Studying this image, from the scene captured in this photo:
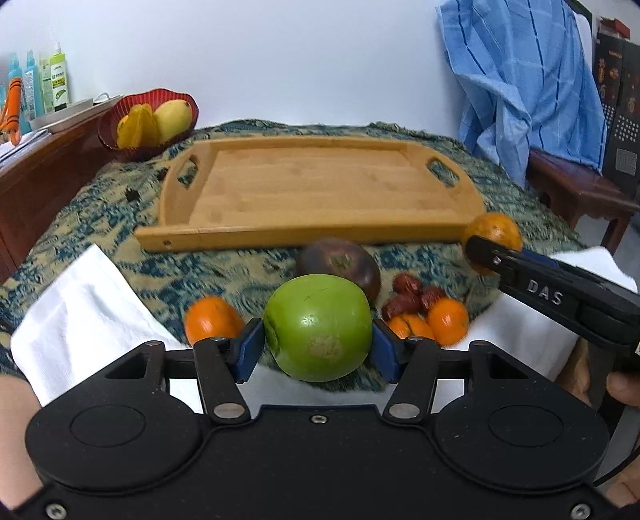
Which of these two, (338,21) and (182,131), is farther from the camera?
(338,21)

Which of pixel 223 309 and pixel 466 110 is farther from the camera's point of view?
pixel 466 110

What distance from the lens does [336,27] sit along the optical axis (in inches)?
24.29

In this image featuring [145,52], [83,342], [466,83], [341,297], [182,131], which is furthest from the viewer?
[466,83]

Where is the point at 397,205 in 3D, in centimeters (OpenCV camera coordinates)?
(9.0, -5.4, 33.2)

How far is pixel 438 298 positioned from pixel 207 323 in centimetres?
17.1

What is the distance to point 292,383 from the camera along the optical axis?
176mm

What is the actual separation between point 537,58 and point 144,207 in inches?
41.06

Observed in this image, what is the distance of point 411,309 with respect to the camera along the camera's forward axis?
0.715ft

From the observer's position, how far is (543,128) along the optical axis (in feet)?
2.300

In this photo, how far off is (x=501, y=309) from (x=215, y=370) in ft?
0.734

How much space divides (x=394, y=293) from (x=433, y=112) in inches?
30.61

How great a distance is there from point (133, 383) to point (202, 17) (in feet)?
2.717

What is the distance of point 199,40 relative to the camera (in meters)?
0.578

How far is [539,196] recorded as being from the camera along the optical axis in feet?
2.084

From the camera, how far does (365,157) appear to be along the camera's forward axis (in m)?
0.450

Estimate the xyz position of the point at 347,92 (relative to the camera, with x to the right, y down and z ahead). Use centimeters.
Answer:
(8.0, -43.8, 73.4)

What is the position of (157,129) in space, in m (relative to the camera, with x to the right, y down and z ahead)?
(-0.298, -0.228, 0.464)

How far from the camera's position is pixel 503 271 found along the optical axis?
0.506 feet

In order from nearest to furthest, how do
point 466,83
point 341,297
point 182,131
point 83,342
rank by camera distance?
point 341,297 → point 83,342 → point 182,131 → point 466,83

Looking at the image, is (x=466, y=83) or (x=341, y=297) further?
(x=466, y=83)

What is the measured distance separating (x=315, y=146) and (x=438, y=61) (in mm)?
581

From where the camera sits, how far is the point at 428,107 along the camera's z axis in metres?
0.786
